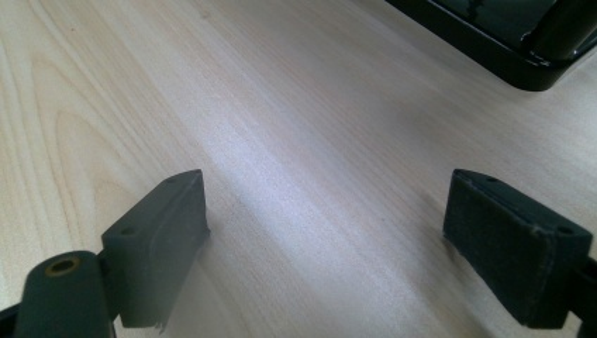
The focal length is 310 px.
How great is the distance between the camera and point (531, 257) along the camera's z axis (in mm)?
60

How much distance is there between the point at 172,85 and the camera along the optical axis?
0.136 m

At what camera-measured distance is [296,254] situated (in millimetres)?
99

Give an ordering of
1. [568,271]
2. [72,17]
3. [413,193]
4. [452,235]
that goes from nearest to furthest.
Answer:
[568,271], [452,235], [413,193], [72,17]

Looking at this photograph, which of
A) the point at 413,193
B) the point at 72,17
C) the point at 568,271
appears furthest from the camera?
the point at 72,17

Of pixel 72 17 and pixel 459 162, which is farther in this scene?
pixel 72 17

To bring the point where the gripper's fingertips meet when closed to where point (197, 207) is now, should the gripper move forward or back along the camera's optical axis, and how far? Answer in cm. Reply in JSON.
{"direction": "back", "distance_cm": 2.8}

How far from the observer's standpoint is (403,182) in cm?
11.0

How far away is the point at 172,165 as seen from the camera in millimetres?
115

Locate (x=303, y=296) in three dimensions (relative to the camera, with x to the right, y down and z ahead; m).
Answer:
(0.002, 0.039, 0.093)

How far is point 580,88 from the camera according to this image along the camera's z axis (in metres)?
0.130

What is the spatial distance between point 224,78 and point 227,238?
0.073 metres

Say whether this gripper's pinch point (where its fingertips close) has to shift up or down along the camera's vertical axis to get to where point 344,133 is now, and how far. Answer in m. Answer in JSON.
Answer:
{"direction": "up", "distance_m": 0.021}

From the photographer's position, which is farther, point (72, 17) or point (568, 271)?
point (72, 17)

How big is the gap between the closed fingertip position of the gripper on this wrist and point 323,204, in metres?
0.008

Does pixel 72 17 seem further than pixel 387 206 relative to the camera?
Yes

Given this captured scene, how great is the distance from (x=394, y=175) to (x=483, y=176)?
34 millimetres

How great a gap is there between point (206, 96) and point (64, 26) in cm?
9.5

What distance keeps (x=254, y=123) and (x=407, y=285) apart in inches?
3.19

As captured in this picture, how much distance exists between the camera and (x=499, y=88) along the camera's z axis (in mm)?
131

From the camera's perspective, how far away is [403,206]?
0.348 feet

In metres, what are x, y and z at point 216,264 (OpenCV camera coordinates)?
(-0.026, 0.031, 0.098)

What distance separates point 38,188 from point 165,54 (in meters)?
0.077

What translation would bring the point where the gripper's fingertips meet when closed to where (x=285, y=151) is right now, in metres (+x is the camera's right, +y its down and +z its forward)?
(-0.014, -0.013, 0.005)

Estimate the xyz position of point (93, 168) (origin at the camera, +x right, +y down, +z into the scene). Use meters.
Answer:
(-0.078, 0.000, 0.116)

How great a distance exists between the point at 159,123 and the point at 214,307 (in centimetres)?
7.6

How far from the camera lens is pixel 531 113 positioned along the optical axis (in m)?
0.124
